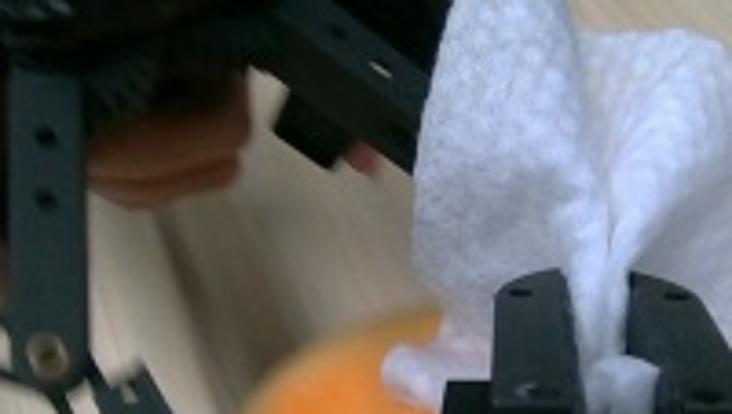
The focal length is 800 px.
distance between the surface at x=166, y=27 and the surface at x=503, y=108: 0.070m
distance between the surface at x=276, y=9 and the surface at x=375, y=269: 0.111m
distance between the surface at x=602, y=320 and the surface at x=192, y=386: 0.161m
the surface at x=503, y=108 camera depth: 0.105m
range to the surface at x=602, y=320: 0.092m
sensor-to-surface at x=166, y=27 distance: 0.149m
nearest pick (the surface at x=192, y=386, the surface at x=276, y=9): the surface at x=276, y=9
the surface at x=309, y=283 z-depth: 0.246m
